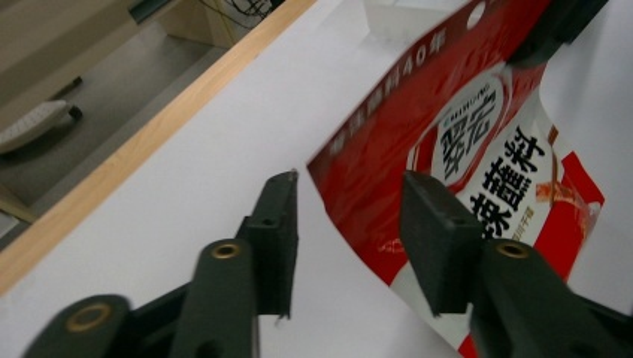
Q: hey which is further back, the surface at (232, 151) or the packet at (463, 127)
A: the surface at (232, 151)
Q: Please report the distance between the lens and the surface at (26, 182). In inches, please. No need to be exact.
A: 54 in
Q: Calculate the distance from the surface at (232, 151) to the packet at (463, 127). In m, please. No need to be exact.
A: 0.26 m
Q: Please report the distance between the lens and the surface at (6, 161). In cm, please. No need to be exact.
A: 149 cm
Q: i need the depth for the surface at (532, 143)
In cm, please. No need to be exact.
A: 20 cm
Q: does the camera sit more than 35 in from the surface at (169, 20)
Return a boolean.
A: true
